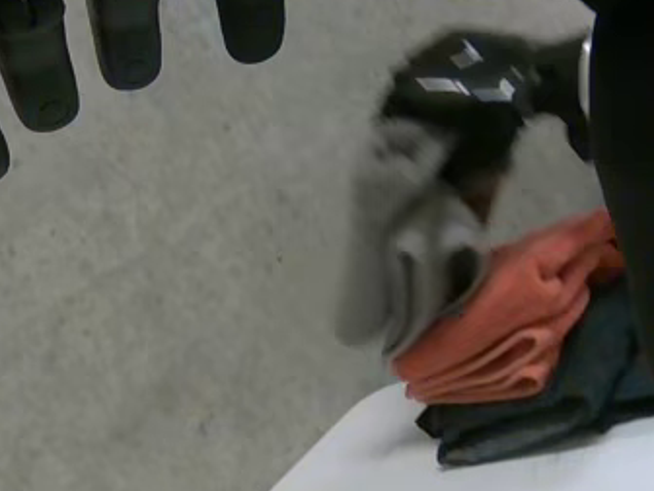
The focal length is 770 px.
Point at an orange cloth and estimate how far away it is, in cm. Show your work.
Location: (491, 353)
Opposite edges: (484, 282), (559, 350)
Size in the image = √((559 - 484)² + (350 - 282)²) = 101 px
Actual size ≈ 7.4 cm
Depth = focal length × actual size / size in the image = 770 × 7.4 / 101 = 56.4 cm
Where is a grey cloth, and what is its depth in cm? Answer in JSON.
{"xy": [604, 388], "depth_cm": 53.6}
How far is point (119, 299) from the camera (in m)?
0.820
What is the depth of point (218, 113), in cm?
96.9
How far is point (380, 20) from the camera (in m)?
1.229
